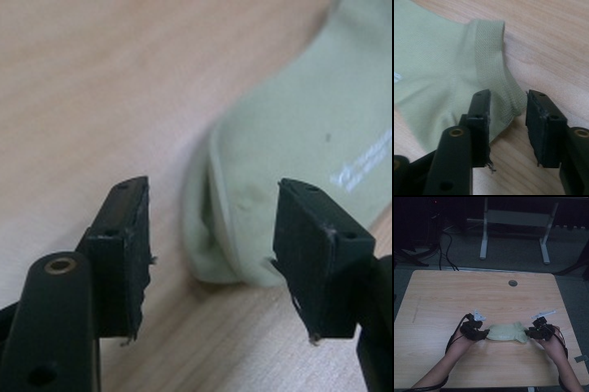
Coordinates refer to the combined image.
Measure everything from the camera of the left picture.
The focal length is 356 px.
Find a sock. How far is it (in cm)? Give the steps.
Pixel: (340, 105)
Edge pixels: (271, 79), (384, 208)
Apparent span = sqrt((384 - 271)^2 + (208 - 79)^2) = 171 px
True span: about 8.1 cm
Distance = focal length * true span / apparent span = 356 * 8.1 / 171 = 16.9 cm
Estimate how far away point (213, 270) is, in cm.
14.2
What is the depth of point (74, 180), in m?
0.155
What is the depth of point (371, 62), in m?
0.187
